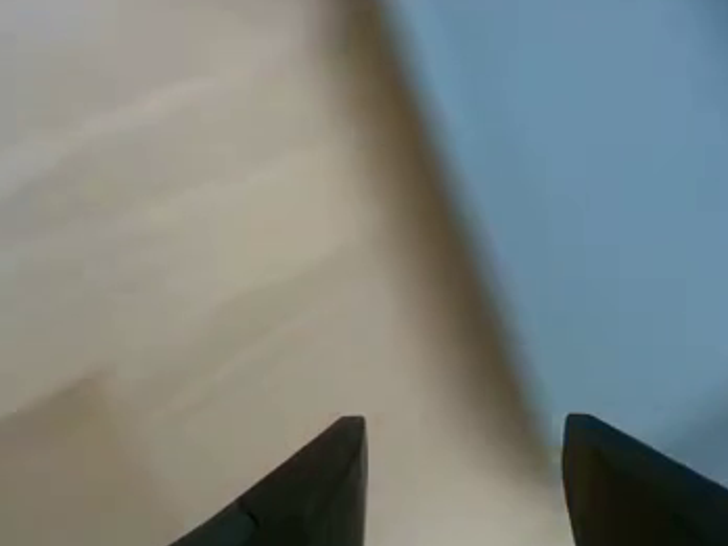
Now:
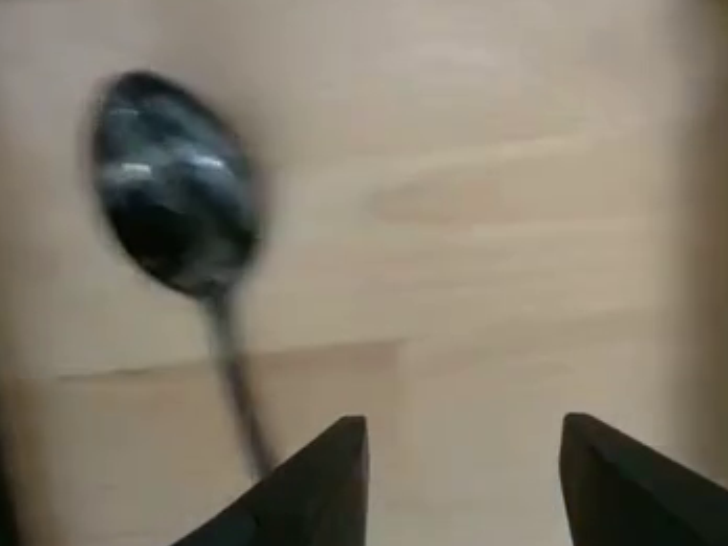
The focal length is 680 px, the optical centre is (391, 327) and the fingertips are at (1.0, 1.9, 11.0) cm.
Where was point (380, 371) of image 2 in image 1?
[86, 422]
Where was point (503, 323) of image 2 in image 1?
[212, 312]
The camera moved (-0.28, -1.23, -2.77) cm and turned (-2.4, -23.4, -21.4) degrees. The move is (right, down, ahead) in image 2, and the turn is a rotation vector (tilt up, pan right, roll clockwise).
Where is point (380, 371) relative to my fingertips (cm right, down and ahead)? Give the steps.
Match in image 1: (86, 422)
Lens distortion: small
Without the rotation = (86, 422) rotated by (2.4, 23.4, 21.4) degrees = (370, 328)
Shift in y = 328 - 371 = -43 px
Pixels from centre = 328 - 327 = 1 px
Depth = (focal length * move down - pixels from centre * move ahead) / shift = (680 * (-1.23) - 1 * (-2.77)) / (-43) = (-836.4 - (-2.77)) / (-43) = -833.63 / (-43) = 19.4 cm
Right of the camera = (x - centre x) * depth / focal length = (380 - 391) * 19.4 / 680 = -0.3 cm
Down from the camera = (y - centre y) * depth / focal length = (371 - 327) * 19.4 / 680 = 1.3 cm
From the fingertips = (right, down, depth) - fingertips = (-0.3, 1.3, 19.4) - (1.0, 1.9, 11.0) = (-1.3, -0.6, 8.4) cm
Would closing now pinch that exact spot? no
